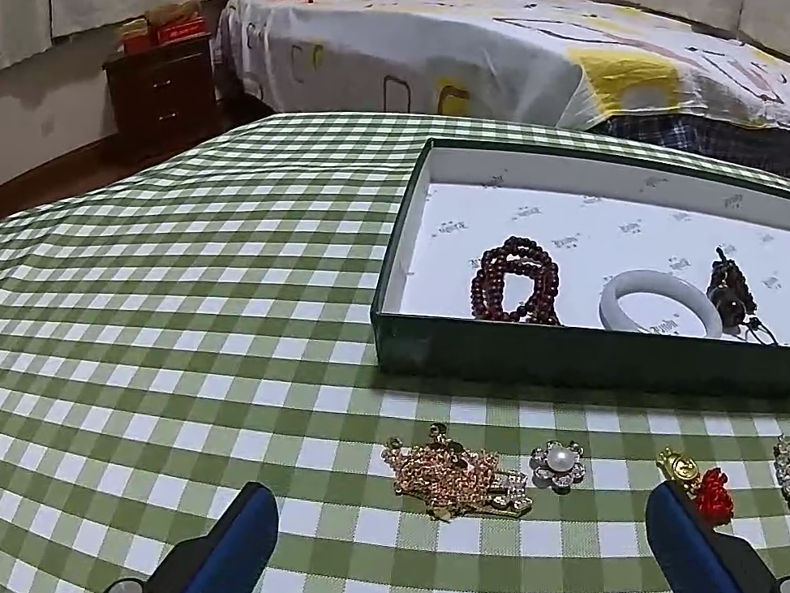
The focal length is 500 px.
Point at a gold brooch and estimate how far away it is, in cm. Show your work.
Position in the image: (456, 481)
Edges: (387, 441), (519, 517)
Span in pixels = sqrt((519 - 387)^2 + (517 - 441)^2) = 152 px
Actual span ≈ 5.9 cm
Depth = focal length * actual span / span in pixels = 500 * 5.9 / 152 = 19.4 cm
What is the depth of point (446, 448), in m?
0.194
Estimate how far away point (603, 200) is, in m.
0.362
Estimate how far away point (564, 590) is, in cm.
15.4
